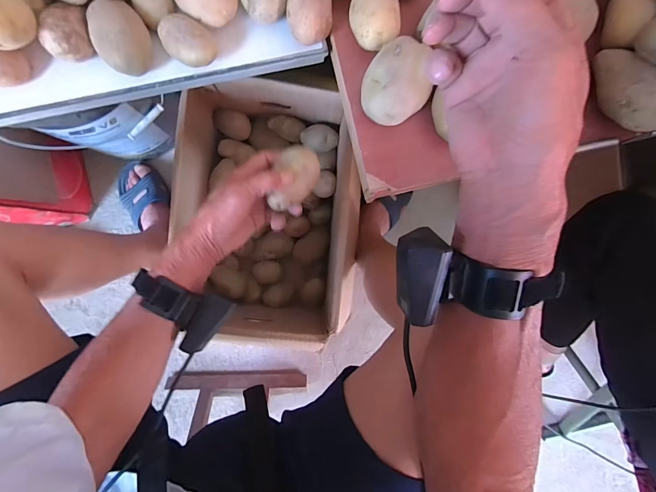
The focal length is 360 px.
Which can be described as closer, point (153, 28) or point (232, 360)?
point (153, 28)

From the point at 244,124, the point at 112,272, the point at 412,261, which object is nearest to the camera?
the point at 412,261

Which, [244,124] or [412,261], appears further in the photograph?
[244,124]

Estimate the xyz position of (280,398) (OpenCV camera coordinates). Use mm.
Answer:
(-104, 333, 795)

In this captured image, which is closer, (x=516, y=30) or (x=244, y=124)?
(x=516, y=30)

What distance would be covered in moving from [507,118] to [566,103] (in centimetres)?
2.9

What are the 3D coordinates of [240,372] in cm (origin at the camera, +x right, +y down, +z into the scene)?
(-19.6, 28.3, 81.3)

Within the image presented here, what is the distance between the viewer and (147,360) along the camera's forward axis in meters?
0.375

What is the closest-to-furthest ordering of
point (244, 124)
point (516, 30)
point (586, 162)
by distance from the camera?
point (516, 30)
point (586, 162)
point (244, 124)

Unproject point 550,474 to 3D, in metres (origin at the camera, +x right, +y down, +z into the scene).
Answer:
(0.522, 0.536, 0.865)

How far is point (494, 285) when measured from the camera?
0.236 metres

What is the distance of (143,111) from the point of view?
62.4 centimetres

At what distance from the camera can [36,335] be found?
1.257ft

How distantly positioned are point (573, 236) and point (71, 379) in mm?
716

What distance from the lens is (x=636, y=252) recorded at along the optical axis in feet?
1.775

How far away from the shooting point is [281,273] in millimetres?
774

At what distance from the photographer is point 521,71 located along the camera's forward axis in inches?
7.64

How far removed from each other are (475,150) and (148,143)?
2.298 feet

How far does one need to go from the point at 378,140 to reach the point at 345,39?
12.0 centimetres

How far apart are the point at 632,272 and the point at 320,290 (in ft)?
1.760

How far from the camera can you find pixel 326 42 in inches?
16.55

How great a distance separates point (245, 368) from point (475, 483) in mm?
624

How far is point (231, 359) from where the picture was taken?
0.815 metres
